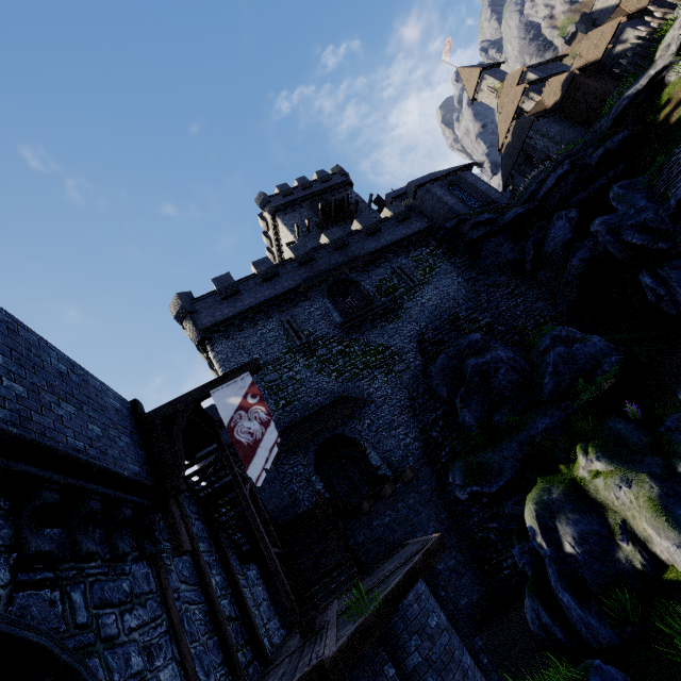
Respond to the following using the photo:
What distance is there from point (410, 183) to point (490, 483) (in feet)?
92.3

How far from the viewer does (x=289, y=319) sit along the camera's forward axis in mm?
22797

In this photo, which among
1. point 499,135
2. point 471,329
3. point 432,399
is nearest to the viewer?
point 432,399

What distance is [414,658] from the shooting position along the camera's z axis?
6.84 metres

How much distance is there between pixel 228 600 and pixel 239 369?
6.75 meters

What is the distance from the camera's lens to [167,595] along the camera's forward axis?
267 inches

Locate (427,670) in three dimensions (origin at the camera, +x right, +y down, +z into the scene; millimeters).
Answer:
(1718, 6546, 6746)

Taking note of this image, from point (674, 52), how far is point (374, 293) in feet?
74.7

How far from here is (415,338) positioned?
2222cm

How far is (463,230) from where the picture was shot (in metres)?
26.1

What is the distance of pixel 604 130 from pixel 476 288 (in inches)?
548

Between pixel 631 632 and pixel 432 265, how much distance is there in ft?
71.8

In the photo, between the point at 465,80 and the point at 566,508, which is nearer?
the point at 566,508

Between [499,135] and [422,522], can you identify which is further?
[499,135]

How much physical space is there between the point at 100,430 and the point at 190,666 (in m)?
4.70

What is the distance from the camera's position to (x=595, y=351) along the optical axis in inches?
607

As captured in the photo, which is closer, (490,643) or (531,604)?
(531,604)

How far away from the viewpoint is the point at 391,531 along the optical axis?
53.3ft

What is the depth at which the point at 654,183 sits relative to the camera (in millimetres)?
16797

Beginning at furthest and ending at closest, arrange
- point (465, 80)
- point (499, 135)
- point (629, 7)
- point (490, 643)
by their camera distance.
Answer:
point (465, 80) → point (499, 135) → point (629, 7) → point (490, 643)

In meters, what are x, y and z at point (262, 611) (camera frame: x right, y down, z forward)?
(-2.87, 9.94, 12.50)

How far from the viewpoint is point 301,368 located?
827 inches

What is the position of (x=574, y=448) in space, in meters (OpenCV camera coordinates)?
(7.99, 3.69, 11.65)
